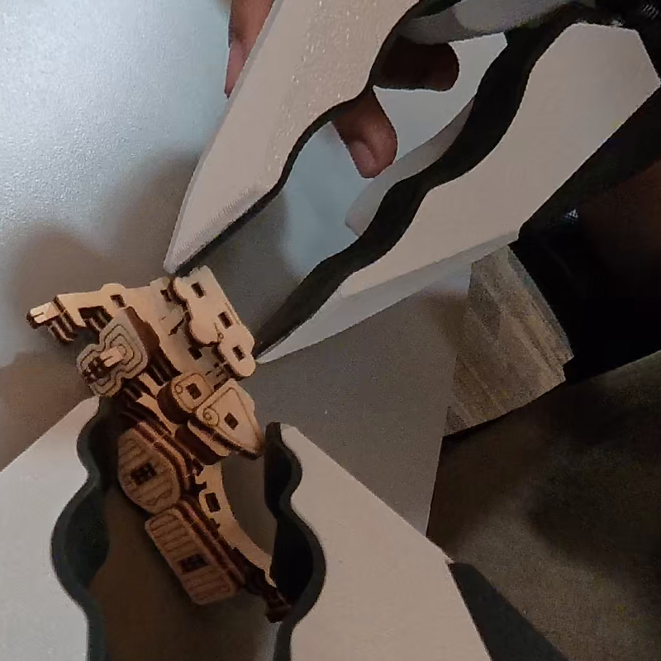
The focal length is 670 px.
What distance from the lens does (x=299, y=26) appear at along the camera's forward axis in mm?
142

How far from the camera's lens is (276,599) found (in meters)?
0.146

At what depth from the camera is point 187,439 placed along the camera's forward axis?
0.140 meters

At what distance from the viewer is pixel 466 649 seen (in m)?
0.077

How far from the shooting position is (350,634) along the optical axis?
0.076 meters

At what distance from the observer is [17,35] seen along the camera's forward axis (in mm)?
184
